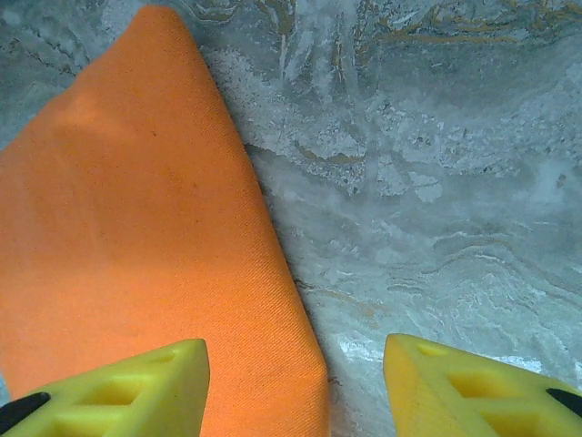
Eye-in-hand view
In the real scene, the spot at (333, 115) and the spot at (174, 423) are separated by 151 millimeters, point to point.
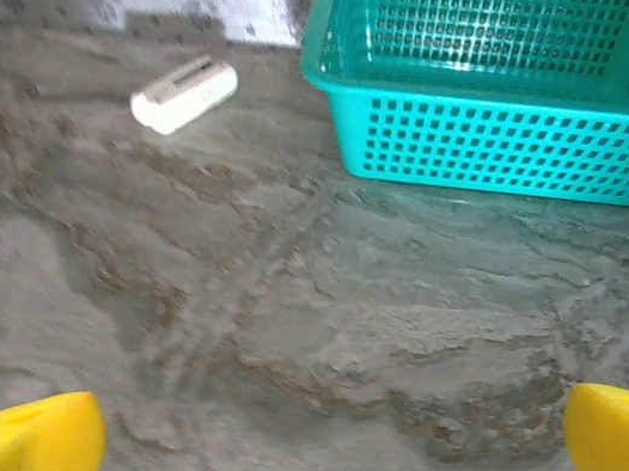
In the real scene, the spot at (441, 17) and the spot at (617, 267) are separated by 304 millimeters, point to point.
